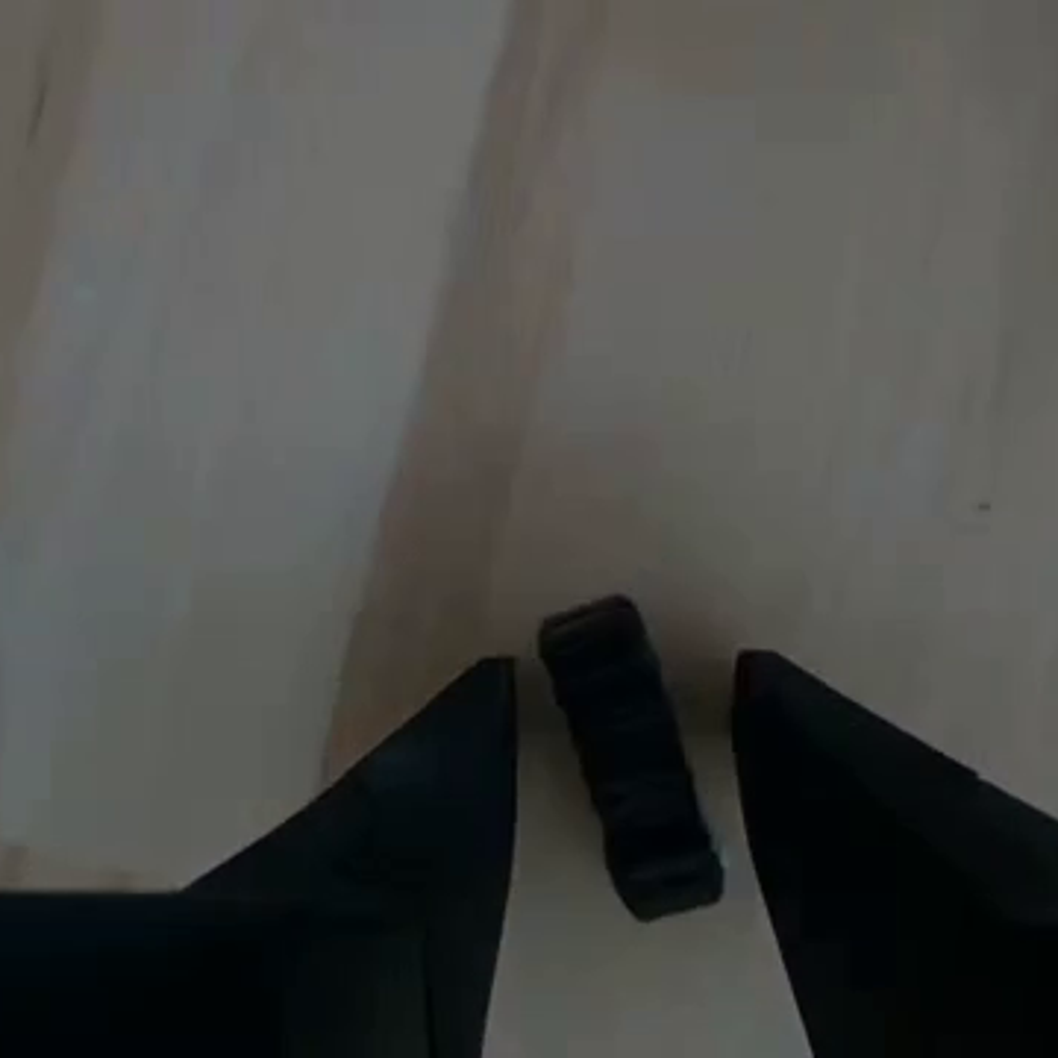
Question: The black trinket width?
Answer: 1 cm.

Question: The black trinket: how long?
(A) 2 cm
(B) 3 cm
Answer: B

